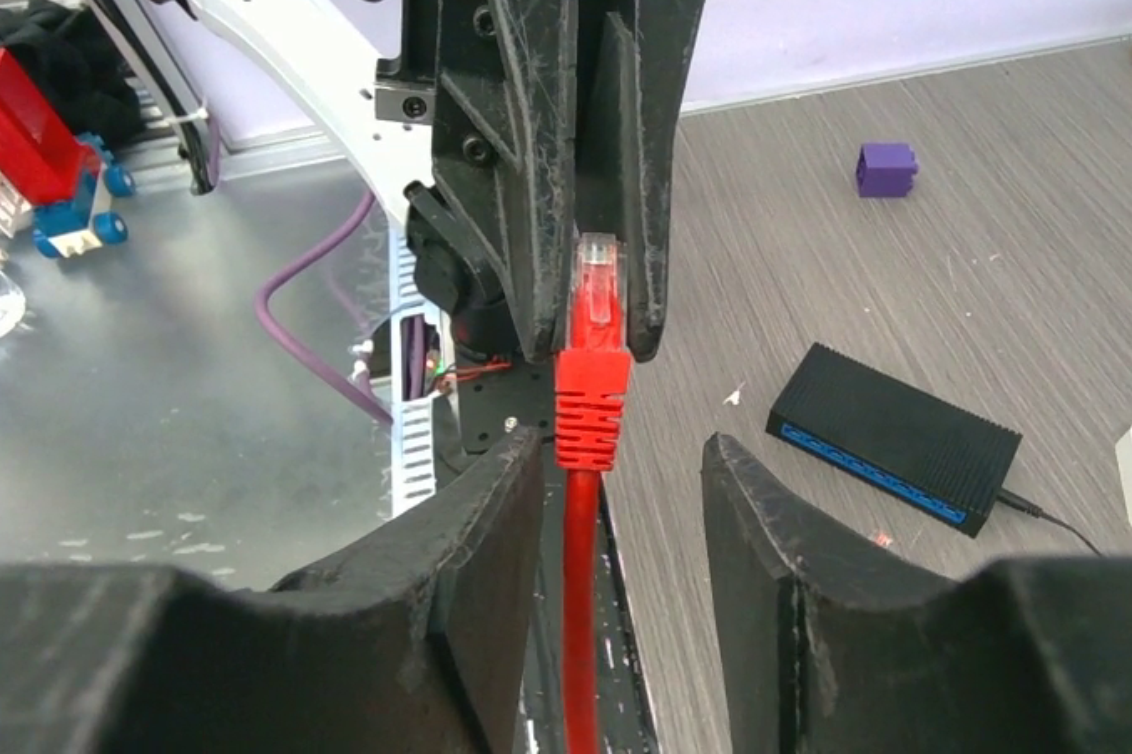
Question: Camera distance of the black box (centimetres)?
Answer: Approx. 43.4 cm

Question: Please tell me how long the black box is. I need it in centimetres.
Answer: Approx. 13.6 cm

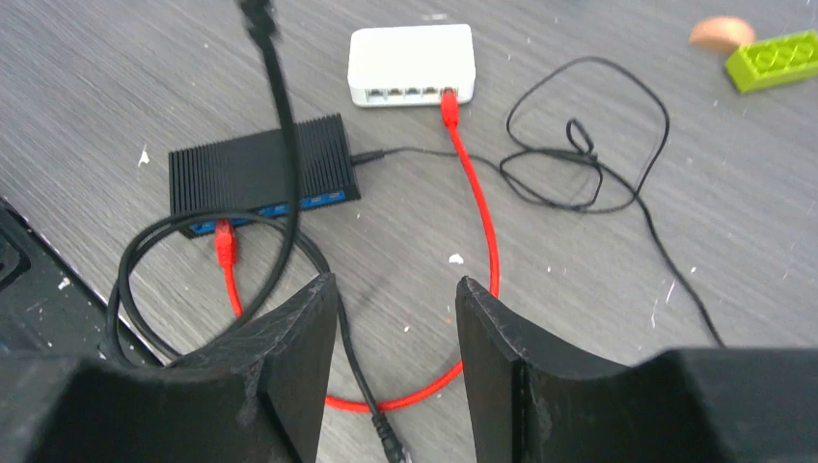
Question: Camera distance of the red connector at 226,233 (centimetres)?
Answer: Approx. 30.9 cm

Question: Please tell me how long the white box is. I need it in centimetres.
Answer: Approx. 10.2 cm

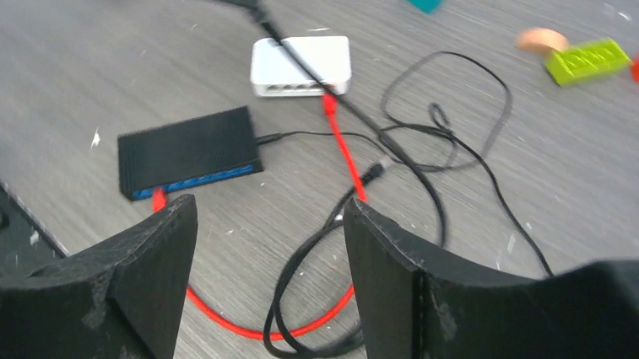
Question: Camera distance of the black box at 192,152 (centimetres)?
Answer: Approx. 35.9 cm

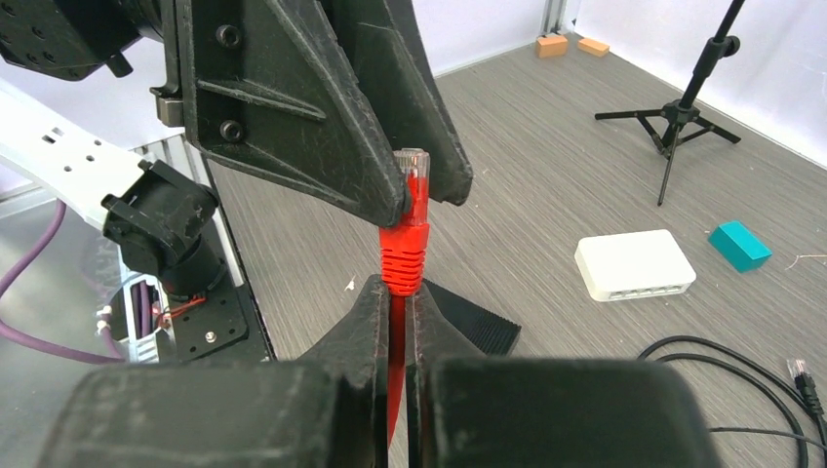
Question: Camera distance of the white box (centimetres)?
Answer: Approx. 43.5 cm

